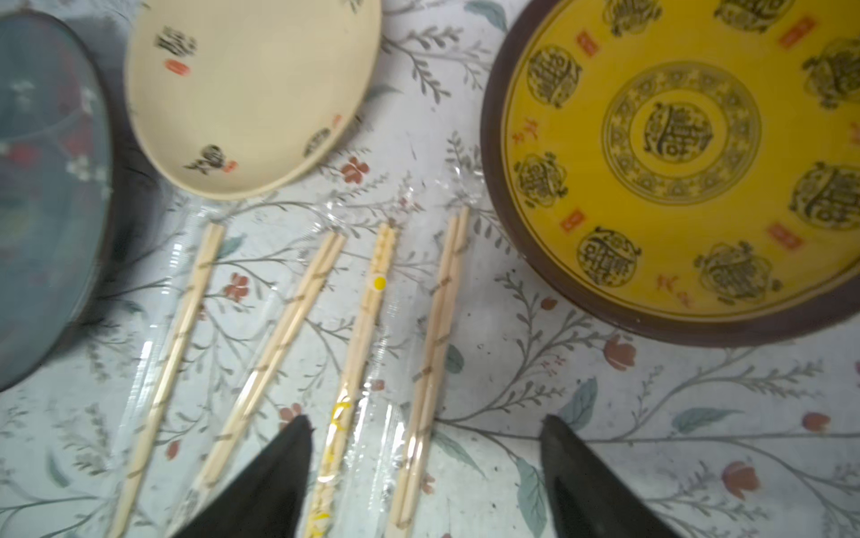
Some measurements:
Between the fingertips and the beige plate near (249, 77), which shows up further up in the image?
The beige plate near (249, 77) is further up in the image.
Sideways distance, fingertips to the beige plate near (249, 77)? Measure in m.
It comes to 0.10 m to the left.
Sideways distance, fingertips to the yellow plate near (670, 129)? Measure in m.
It comes to 0.10 m to the right.
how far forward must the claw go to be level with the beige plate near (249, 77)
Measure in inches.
That'd be 5 in.
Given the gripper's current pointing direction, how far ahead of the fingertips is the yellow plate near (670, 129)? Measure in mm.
It's 70 mm.
